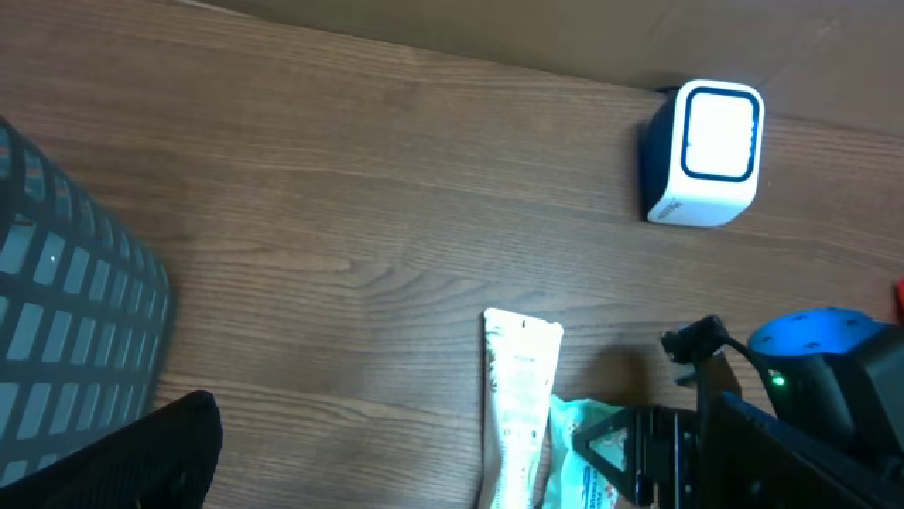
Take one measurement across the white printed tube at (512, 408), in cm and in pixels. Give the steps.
Real size ≈ 5.5 cm
Endpoints: (485, 408), (548, 410)
Apparent size = sqrt((548 - 485)^2 + (410 - 408)^2) = 63 px
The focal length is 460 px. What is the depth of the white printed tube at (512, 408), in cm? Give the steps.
Distance = focal length * real size / apparent size = 460 * 5.5 / 63 = 40.2 cm
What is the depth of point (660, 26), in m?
0.449
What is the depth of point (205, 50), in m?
0.486
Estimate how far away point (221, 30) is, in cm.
49.6
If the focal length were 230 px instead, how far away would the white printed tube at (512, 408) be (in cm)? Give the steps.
Distance = focal length * real size / apparent size = 230 * 5.5 / 63 = 20.1 cm
